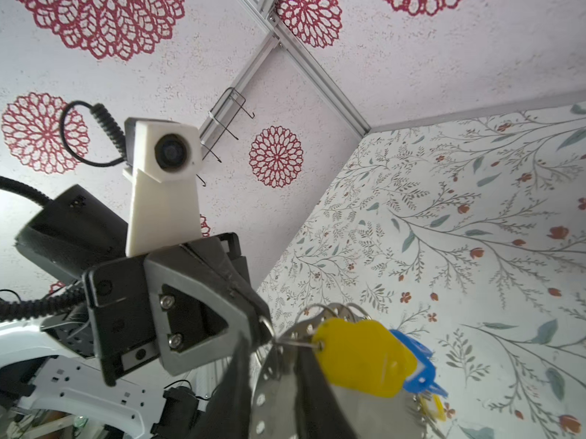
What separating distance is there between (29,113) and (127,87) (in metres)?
0.217

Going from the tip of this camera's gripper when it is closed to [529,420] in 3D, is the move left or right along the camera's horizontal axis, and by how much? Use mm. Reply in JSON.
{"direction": "right", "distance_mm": 210}

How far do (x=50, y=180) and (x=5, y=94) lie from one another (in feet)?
0.610

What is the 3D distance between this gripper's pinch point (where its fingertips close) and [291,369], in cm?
1.0

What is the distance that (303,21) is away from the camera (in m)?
0.592

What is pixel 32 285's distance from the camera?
574 millimetres

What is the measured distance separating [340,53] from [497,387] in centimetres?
64.0

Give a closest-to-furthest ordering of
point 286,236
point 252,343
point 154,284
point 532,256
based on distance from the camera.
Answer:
point 252,343
point 154,284
point 532,256
point 286,236

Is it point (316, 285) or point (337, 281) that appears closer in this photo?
point (337, 281)

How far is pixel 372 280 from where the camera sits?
43.4 cm

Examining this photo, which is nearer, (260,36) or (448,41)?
(448,41)

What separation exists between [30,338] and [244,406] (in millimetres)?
296

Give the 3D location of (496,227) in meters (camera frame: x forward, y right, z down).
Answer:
(0.337, 0.259, 0.009)

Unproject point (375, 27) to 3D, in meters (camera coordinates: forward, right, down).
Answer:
(0.488, 0.161, -0.355)

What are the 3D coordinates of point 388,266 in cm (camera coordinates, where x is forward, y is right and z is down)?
(42.7, 15.7, 7.4)

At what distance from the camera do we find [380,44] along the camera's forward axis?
51.6cm

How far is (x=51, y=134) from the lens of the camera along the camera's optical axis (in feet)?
1.734

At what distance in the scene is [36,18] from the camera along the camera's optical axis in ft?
1.572

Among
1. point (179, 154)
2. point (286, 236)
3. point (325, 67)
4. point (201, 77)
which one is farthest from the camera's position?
point (286, 236)

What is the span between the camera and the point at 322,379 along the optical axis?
7.3 centimetres

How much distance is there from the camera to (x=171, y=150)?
0.144 meters

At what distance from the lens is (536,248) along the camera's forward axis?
11.58 inches

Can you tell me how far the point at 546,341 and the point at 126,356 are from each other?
350 mm

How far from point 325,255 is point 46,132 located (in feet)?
2.304

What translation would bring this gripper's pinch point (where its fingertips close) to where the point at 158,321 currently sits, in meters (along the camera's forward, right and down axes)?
(0.034, -0.065, 0.003)

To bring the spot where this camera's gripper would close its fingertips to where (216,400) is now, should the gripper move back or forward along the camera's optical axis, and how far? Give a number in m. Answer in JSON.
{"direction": "back", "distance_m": 0.031}

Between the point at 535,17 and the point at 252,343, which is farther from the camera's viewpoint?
the point at 535,17
